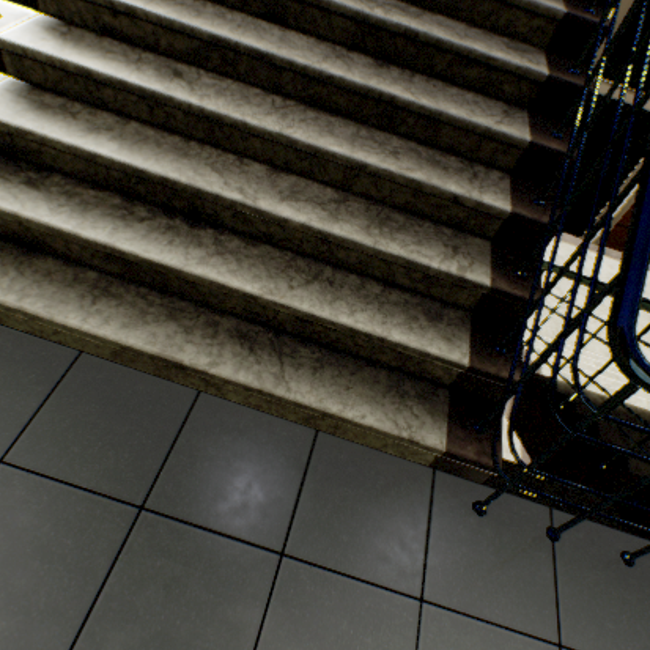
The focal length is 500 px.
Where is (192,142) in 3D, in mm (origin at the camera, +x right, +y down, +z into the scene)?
(-580, -800, 2208)

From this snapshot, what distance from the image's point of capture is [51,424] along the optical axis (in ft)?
5.99

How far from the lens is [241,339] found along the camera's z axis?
6.65ft

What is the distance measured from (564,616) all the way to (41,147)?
2.70 m

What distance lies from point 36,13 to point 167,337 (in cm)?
164

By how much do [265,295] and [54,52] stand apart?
1354 mm

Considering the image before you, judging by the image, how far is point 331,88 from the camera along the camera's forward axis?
221 cm

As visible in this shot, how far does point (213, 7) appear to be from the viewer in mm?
2312

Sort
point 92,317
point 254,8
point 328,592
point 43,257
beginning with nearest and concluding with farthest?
point 328,592, point 92,317, point 43,257, point 254,8

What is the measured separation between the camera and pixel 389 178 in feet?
6.89

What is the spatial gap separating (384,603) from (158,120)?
2.11 metres

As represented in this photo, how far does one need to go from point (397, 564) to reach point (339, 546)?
0.71ft

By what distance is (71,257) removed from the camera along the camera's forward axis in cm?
209

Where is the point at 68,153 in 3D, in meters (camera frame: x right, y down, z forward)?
(-1.05, -0.70, 2.08)

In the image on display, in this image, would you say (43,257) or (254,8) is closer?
(43,257)

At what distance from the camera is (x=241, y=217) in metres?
2.10

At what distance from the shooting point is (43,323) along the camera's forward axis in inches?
75.1

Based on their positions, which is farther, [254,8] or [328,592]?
[254,8]

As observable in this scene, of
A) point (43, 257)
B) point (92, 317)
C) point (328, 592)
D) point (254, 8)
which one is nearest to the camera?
point (328, 592)

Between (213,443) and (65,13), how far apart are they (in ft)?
6.59

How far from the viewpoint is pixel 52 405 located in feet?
6.14

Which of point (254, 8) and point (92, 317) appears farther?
point (254, 8)

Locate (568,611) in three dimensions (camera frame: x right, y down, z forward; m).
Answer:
(0.87, 1.03, 1.80)
